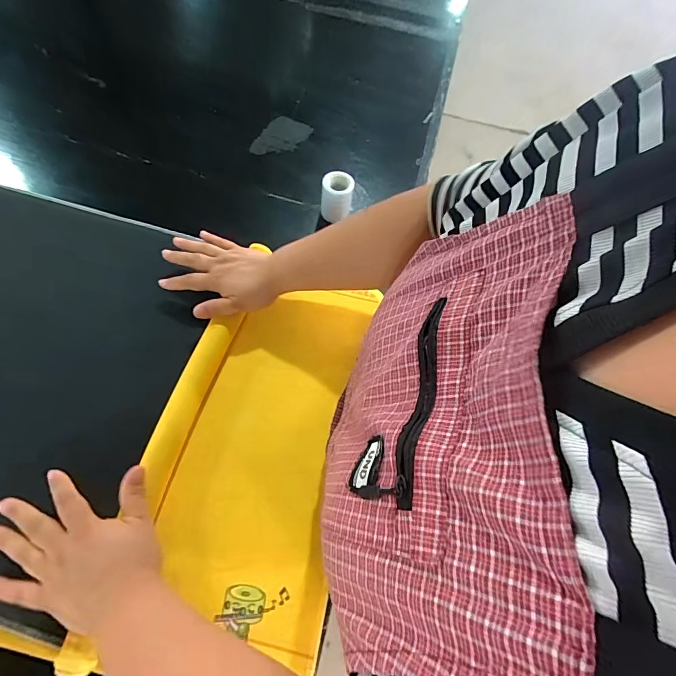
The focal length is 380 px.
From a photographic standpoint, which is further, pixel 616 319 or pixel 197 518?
pixel 197 518

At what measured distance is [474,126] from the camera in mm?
2480

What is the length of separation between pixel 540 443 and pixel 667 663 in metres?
0.069

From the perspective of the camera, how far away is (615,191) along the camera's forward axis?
19.8 centimetres

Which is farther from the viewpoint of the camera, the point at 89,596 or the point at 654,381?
the point at 89,596

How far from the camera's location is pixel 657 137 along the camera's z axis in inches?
7.63

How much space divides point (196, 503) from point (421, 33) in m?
1.258

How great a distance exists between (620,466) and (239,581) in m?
0.408

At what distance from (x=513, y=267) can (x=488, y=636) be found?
182 millimetres

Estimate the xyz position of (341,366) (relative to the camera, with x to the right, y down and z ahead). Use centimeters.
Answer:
(0.4, 3.8, 53.6)

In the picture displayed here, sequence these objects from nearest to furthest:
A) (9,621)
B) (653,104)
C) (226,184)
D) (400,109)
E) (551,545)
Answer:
(551,545) → (653,104) → (9,621) → (226,184) → (400,109)

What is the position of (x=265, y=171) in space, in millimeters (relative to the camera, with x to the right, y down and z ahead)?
(-136, -313, 700)

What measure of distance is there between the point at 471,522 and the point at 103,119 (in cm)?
116.5

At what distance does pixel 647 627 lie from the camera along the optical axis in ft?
0.399

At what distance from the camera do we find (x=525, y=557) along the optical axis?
15.5 cm

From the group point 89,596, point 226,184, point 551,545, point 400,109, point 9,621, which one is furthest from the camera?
point 400,109

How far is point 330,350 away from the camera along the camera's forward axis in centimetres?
54.6

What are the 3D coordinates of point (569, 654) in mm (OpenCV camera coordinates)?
(75, 103, 129)

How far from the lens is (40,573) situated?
1.153ft

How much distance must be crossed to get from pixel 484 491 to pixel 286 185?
0.651 m

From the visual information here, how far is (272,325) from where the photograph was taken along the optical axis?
0.545 metres

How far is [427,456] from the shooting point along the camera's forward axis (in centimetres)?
20.4

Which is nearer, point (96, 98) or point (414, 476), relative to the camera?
point (414, 476)
